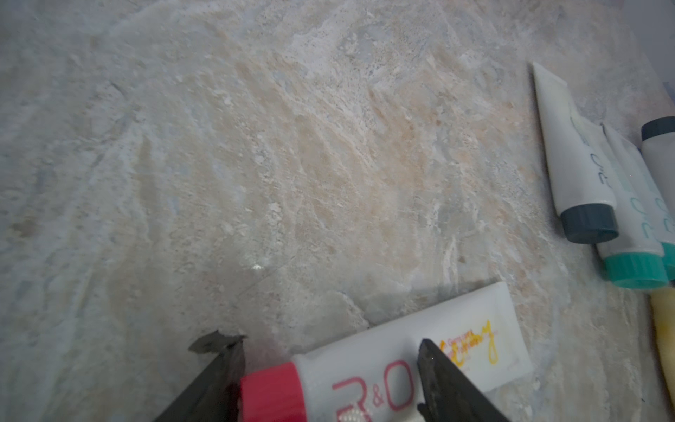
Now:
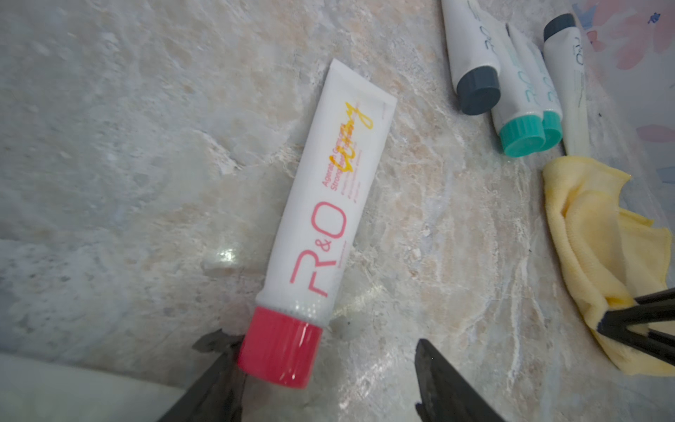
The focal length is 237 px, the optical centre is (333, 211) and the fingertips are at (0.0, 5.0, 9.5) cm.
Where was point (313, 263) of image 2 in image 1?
out of view
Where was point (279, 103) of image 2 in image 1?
[402, 252]
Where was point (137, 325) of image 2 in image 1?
out of view
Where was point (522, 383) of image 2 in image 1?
out of view
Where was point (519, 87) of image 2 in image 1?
[634, 218]
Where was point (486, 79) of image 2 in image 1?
[603, 219]
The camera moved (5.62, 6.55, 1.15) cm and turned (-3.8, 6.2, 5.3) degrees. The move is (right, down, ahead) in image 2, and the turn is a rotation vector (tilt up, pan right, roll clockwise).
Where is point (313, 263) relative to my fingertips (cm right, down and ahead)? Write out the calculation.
Match in image 1: out of view, so can't triangulate
Depth by eye ≈ 10.1 cm
Right of the camera ≈ -0.9 cm
Down from the camera ≈ 2.0 cm
Offset = (right, down, depth) − fingertips = (-0.9, 2.0, 10.1) − (0.0, 5.0, 9.5) = (-0.9, -3.0, 0.6) cm
Is that point where the fingertips would close? no
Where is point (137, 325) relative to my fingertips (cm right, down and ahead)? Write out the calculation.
Match in image 1: out of view, so can't triangulate
Depth by eye ≈ 8.6 cm
Right of the camera ≈ -7.2 cm
Down from the camera ≈ 3.9 cm
Offset = (right, down, depth) − fingertips = (-7.2, 3.9, 8.6) − (0.0, 5.0, 9.5) = (-7.2, -1.1, -0.9) cm
Is that point where the fingertips would close? no
